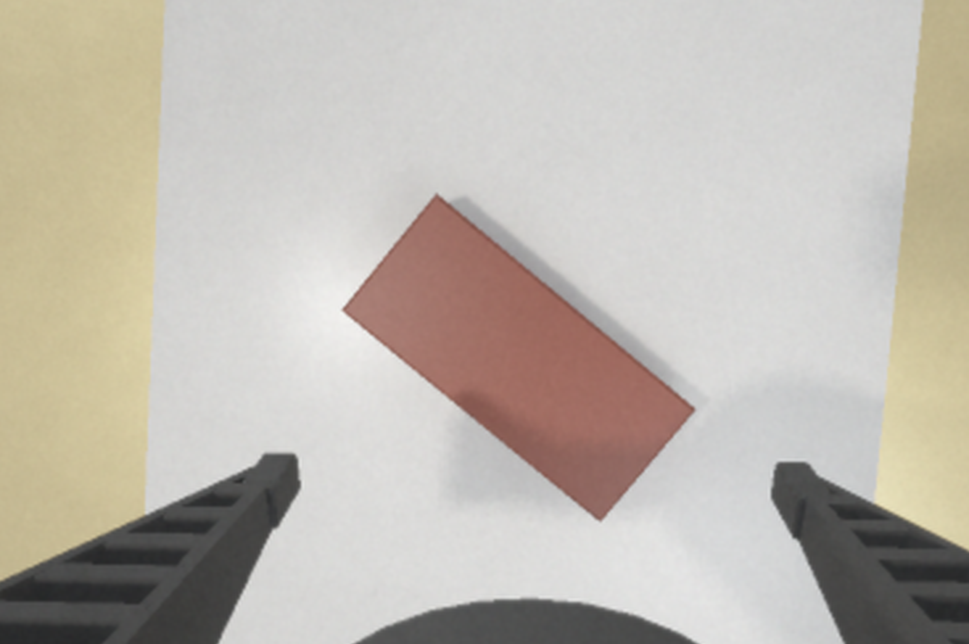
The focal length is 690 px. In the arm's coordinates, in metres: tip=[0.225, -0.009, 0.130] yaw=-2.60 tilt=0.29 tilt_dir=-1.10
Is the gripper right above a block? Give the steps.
Block: at (518, 357)
Where the gripper would land: (530, 400)
Error right in the image ≈ -0.005 m
Error up in the image ≈ 0.016 m
Image right, in the arm's axes = (cos(yaw), sin(yaw)) = (cos(-2.60), sin(-2.60)) = (-0.857, -0.516)
Image up, in the arm's axes = (-sin(yaw), cos(yaw)) = (0.516, -0.857)
Move = error right × image right + error up × image up = -0.005 × (-0.857, -0.516) + 0.016 × (0.516, -0.857) = (0.013, -0.011) m
New position = tip + move = (0.225, -0.009) + (0.013, -0.011) = (0.238, -0.020) m
Length of the move = √(0.013² + (-0.011)²) = 0.017 m
Lined up (within 0.02 m)? 0.017 < 0.02, so yes
